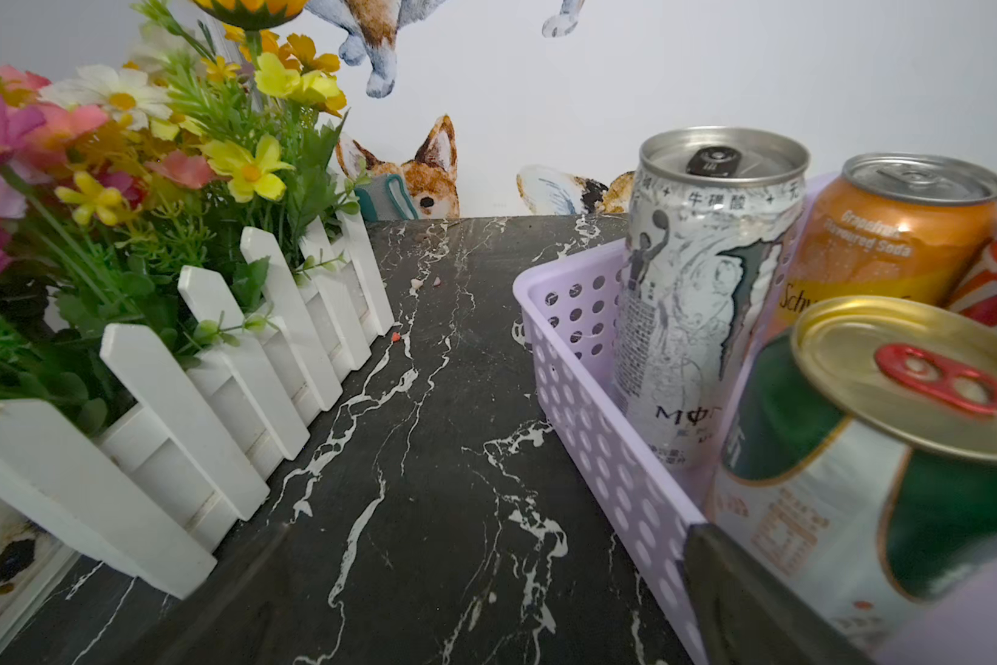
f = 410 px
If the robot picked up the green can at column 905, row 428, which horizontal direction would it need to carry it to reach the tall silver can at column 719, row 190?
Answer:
left
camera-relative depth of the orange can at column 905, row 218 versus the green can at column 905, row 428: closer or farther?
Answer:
farther
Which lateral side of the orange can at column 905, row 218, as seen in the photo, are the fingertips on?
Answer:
left
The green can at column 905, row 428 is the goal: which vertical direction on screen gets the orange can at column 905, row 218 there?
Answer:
down
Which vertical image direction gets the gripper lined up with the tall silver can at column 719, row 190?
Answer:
up
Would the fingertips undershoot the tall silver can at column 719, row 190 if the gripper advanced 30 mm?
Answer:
yes
